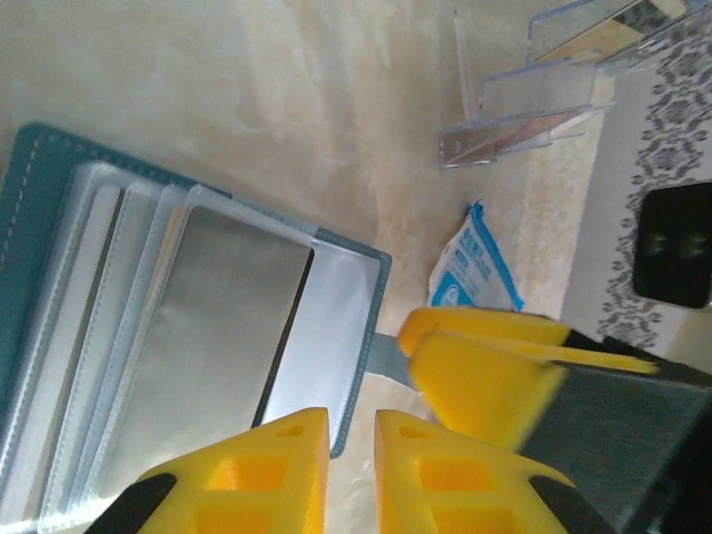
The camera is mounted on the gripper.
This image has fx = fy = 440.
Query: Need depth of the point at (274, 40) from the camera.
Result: Approximately 147 millimetres.
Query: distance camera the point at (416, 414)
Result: Approximately 294 millimetres.
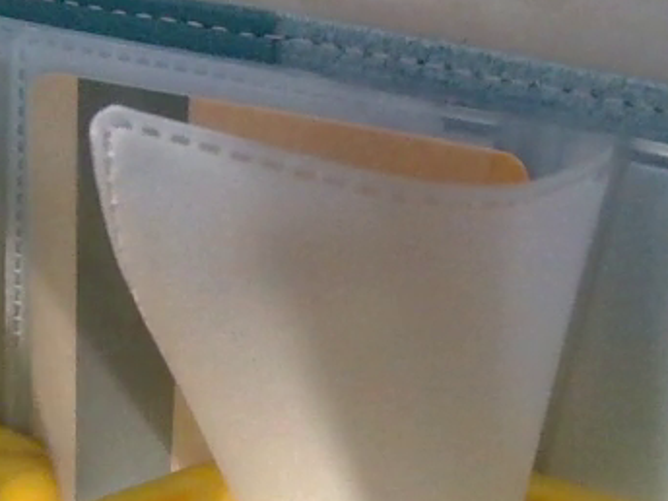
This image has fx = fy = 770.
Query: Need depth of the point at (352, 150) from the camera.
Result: Approximately 84 millimetres.
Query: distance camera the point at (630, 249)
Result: Approximately 80 millimetres.
